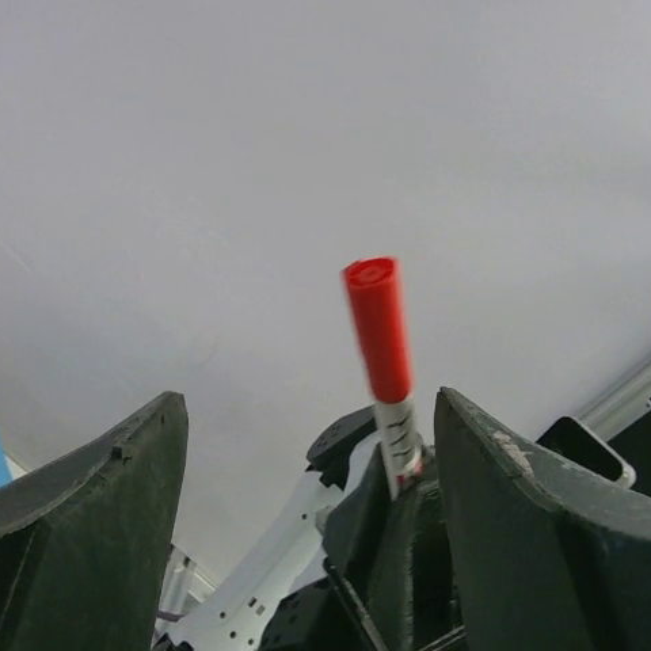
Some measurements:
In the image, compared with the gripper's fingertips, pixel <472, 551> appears lower.
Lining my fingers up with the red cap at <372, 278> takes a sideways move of 1.4 centimetres right.
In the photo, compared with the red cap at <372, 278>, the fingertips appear lower.
